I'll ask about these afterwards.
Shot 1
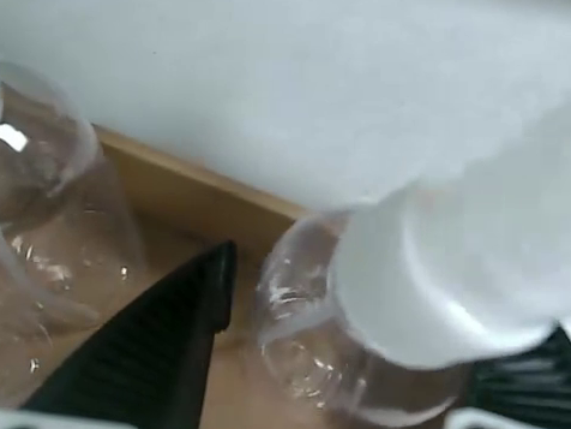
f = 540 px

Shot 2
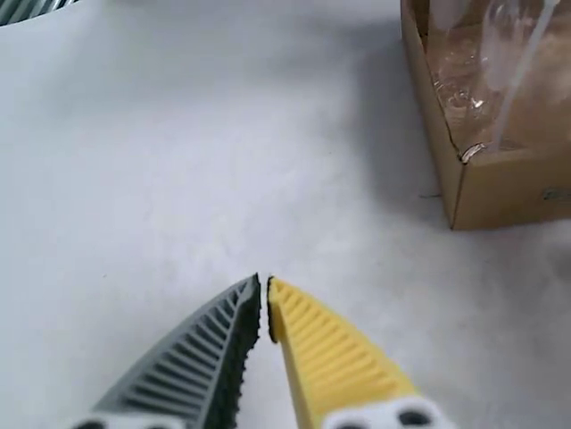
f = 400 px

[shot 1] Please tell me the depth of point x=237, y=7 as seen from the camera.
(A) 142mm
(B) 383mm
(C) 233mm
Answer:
(C)
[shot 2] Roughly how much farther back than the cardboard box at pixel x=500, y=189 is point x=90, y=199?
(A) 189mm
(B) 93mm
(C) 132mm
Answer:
(B)
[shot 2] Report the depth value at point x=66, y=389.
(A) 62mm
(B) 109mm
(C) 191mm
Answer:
(C)
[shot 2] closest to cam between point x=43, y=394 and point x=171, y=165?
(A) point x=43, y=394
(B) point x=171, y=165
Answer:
(A)
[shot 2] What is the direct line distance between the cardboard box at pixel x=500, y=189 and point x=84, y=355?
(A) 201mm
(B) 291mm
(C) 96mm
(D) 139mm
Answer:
(A)
